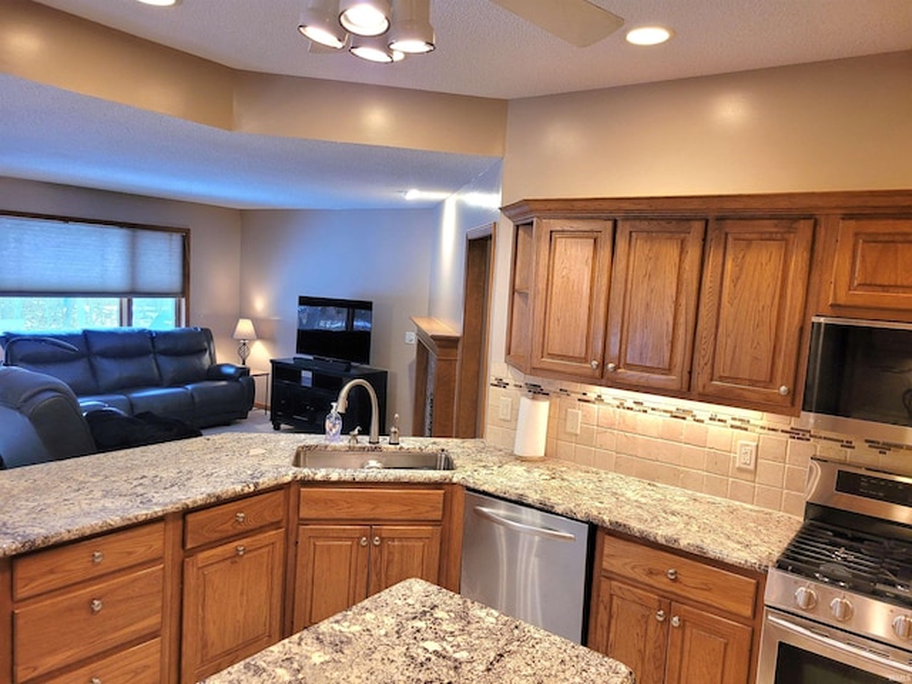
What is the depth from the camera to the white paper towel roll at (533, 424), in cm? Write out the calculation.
Edges: (534, 396), (528, 459)
Actual size across the view: about 29.7 cm
Size in the image = sqrt((534 - 528)^2 + (459 - 396)^2) = 63 px
Focal length: about 620 px
Distance = focal length * actual size / size in the image = 620 * 29.7 / 63 = 292.3 cm
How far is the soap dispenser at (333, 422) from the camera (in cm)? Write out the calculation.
Edges: (335, 401), (331, 442)
Actual size across the view: about 18.5 cm
Size in the image = sqrt((335 - 331)^2 + (442 - 401)^2) = 41 px
Distance = focal length * actual size / size in the image = 620 * 18.5 / 41 = 279.8 cm
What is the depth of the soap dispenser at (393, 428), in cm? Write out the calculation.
Edges: (394, 413), (394, 445)
Actual size across the view: about 14.9 cm
Size in the image = 445 - 413 = 32 px
Distance = focal length * actual size / size in the image = 620 * 14.9 / 32 = 288.7 cm
